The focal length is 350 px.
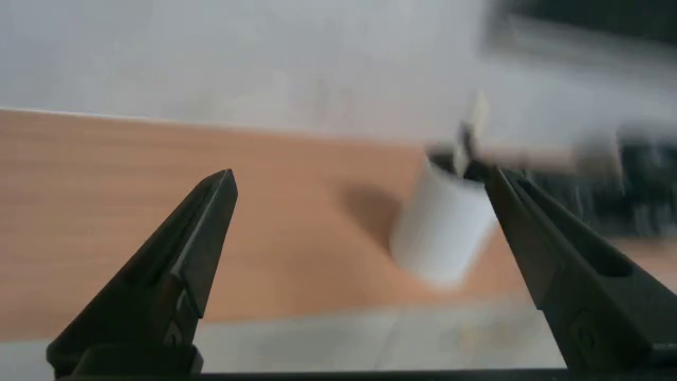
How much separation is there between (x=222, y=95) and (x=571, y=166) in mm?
1105

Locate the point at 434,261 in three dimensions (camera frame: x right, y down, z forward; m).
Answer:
(0.145, 0.099, 0.513)

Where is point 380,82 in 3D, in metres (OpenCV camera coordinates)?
(0.110, -0.287, 0.874)

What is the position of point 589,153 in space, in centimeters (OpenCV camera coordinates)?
(91.4, -15.0, 123.4)

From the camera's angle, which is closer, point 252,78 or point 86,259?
point 86,259

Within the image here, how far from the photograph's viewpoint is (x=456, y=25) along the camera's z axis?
2.721 feet

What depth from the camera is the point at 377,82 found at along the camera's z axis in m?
0.873

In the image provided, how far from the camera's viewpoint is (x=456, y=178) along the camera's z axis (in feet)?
1.595

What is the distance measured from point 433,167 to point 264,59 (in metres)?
0.507

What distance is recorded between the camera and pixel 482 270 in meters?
0.600

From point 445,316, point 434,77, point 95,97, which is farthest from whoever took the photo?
point 434,77

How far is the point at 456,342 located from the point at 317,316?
348 mm

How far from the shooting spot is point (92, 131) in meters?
0.674

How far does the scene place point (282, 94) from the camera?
839mm

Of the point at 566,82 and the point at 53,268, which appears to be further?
the point at 566,82

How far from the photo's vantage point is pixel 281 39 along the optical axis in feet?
2.494

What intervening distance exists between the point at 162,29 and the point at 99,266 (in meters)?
0.505

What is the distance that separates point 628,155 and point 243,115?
3.494ft

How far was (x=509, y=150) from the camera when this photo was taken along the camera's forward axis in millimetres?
1132

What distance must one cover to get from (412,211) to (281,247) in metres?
0.204

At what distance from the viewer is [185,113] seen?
81.1 centimetres

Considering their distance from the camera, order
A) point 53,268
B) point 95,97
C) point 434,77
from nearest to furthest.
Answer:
point 53,268, point 95,97, point 434,77

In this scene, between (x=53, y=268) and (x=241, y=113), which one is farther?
(x=241, y=113)
